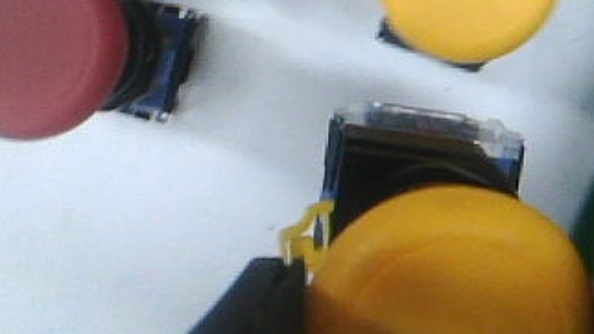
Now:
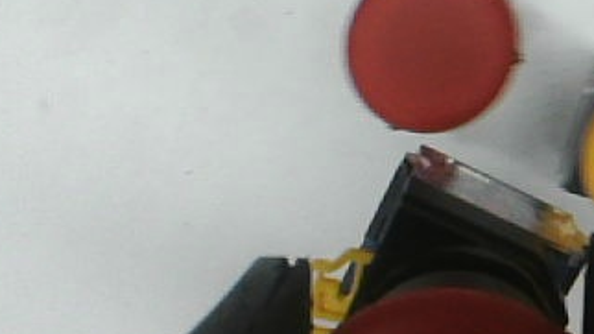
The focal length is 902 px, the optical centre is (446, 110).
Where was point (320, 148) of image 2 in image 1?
out of view
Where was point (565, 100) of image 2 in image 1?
out of view
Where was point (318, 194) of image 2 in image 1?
hidden
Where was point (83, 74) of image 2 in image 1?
out of view
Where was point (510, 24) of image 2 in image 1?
out of view
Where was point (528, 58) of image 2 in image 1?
out of view
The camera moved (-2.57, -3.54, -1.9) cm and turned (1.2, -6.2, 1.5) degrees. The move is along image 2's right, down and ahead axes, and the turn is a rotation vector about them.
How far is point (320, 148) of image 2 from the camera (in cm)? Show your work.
Match in image 1: out of view, so can't triangulate
Estimated depth ≈ 26.8 cm
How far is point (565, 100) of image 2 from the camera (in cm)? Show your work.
Match in image 1: out of view, so can't triangulate
Estimated depth ≈ 26.5 cm
